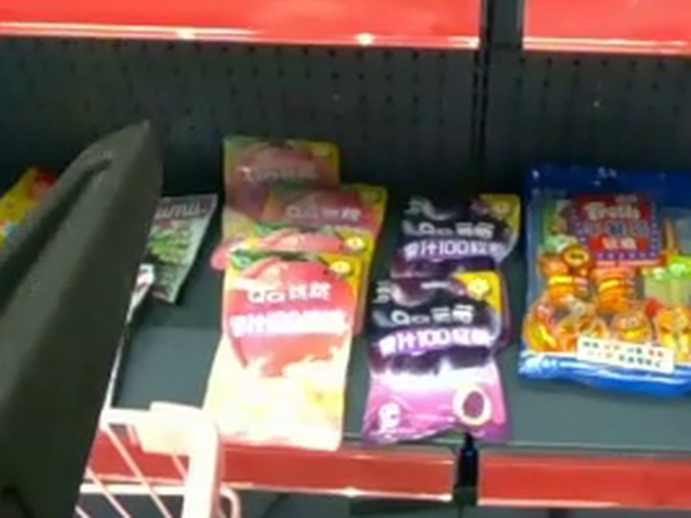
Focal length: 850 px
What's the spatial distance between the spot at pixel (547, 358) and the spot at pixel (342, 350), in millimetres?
160mm
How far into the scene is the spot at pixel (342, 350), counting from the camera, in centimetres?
68.6cm
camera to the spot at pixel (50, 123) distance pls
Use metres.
0.860m
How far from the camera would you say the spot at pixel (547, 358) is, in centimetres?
65.5cm
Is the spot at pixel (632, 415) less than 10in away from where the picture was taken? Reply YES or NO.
NO
